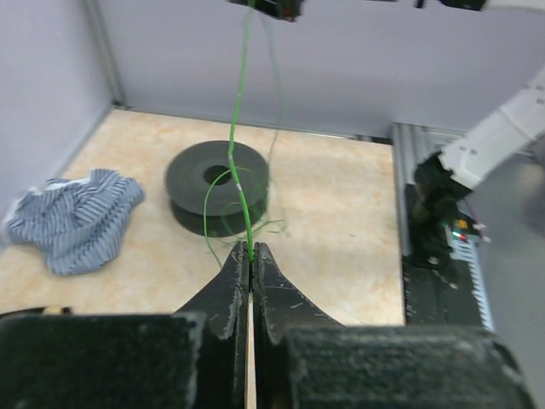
estimated 3D distance, point <209, 232> to point <387, 253>:
326 millimetres
farther from lens, point <398, 33> or point <217, 72>:
Point <217, 72>
more distant: point <295, 55> or point <209, 232>:
Point <295, 55>
camera-to-point <335, 251> distance:
674 millimetres
